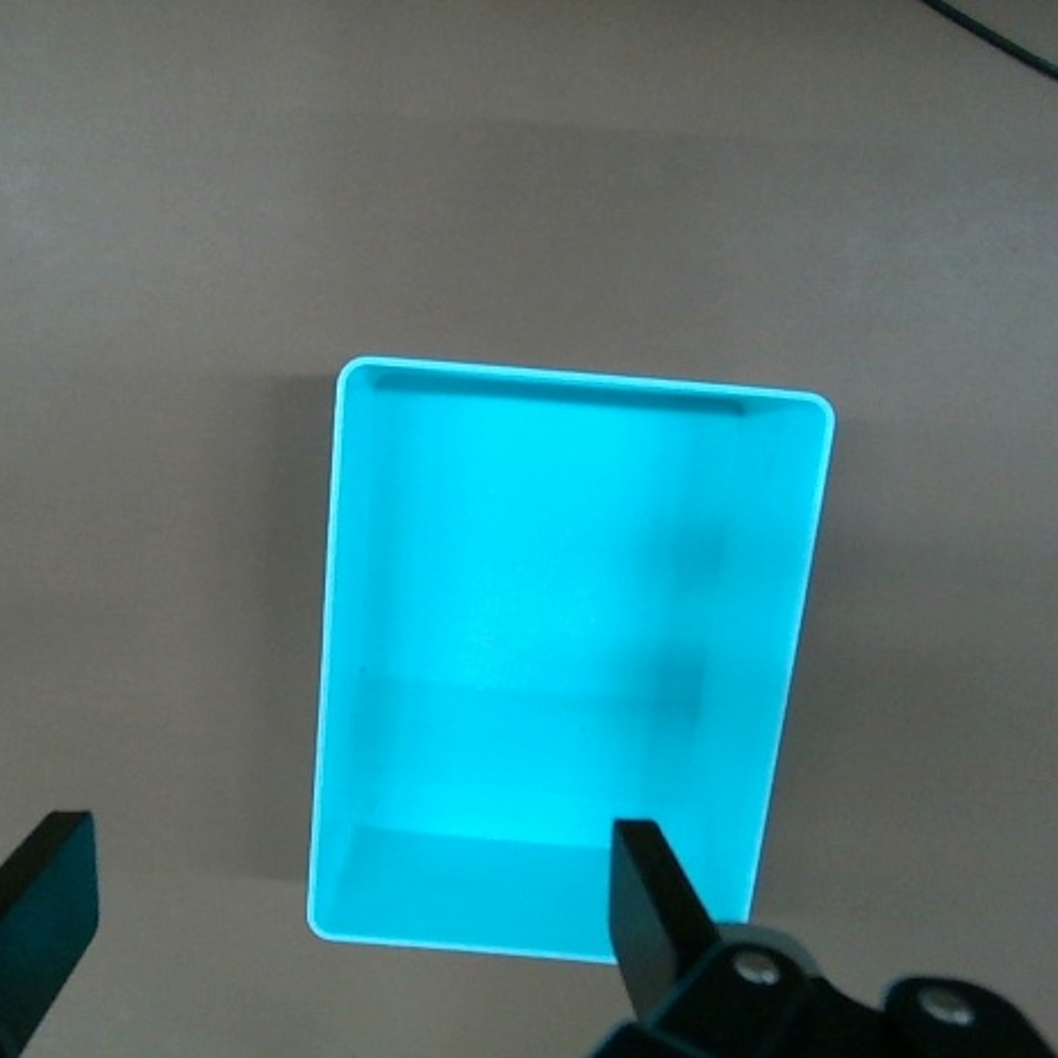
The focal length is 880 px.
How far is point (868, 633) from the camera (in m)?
0.54
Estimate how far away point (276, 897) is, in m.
0.59
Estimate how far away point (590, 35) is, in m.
0.48
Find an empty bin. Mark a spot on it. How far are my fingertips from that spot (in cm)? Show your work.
Where the fingertips would meet: at (361, 836), depth ≈ 16.4 cm
Empty bin: at (574, 626), depth ≈ 54.4 cm
Ahead = object depth - fingertip depth = 54.4 - 16.4 = 38.0 cm
Right of the fingertips ≈ 10.6 cm
Down from the fingertips ≈ 0.9 cm
Total distance = √(ahead² + right² + down²) = √(38.0² + 10.6² + 0.9²) = 39.5 cm
